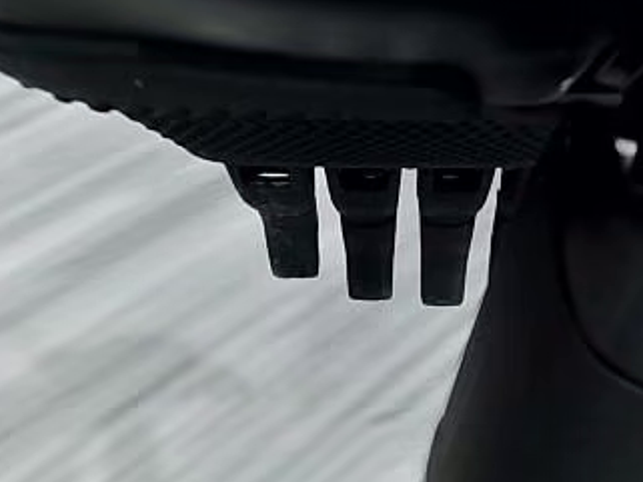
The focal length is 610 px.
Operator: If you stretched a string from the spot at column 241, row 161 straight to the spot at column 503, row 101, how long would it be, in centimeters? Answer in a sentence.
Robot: Measured in 3D, the distance from the spot at column 241, row 161 to the spot at column 503, row 101 is 4.4 cm.
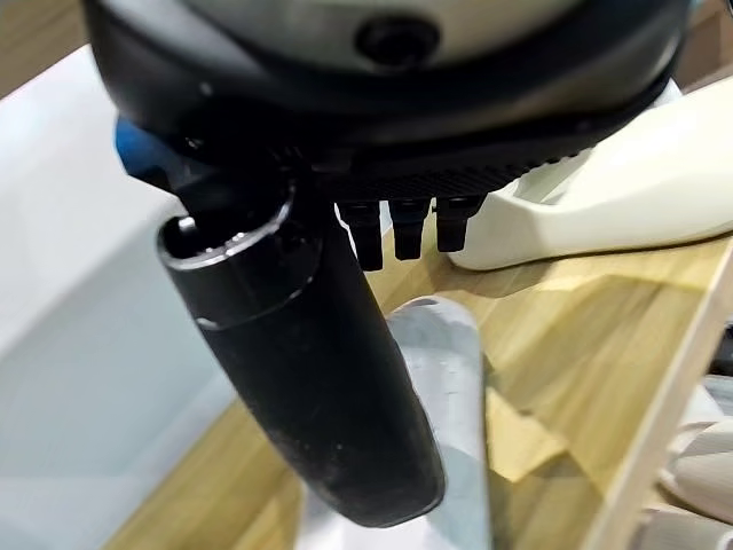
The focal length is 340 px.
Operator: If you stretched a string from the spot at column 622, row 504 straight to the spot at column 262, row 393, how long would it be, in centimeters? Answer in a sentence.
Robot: Measured in 3D, the distance from the spot at column 622, row 504 to the spot at column 262, row 393 is 12.3 cm.
